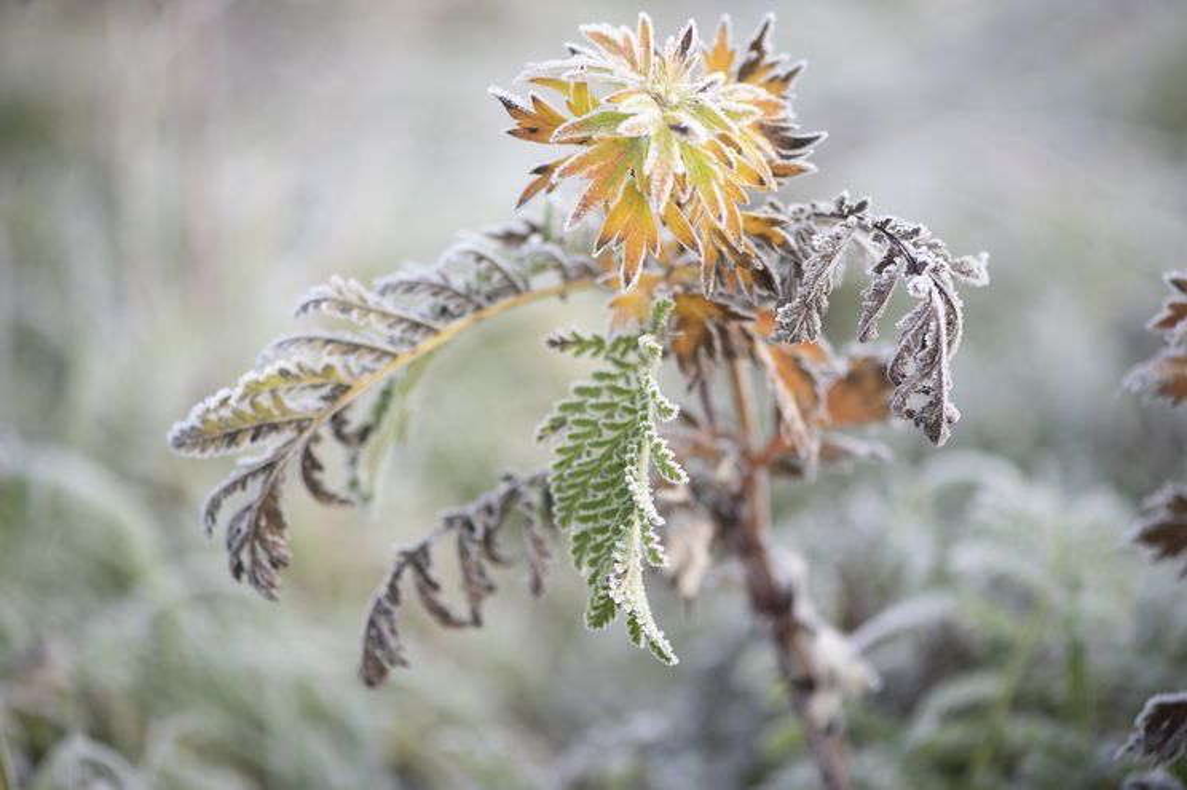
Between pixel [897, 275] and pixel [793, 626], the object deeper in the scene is pixel [793, 626].
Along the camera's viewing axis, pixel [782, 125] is 272 mm out.
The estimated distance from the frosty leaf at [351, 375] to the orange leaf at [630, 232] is 78 mm.
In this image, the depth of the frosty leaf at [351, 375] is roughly 286 mm.
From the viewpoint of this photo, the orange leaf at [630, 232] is 254 mm away.
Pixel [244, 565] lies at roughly 284 mm from the camera.
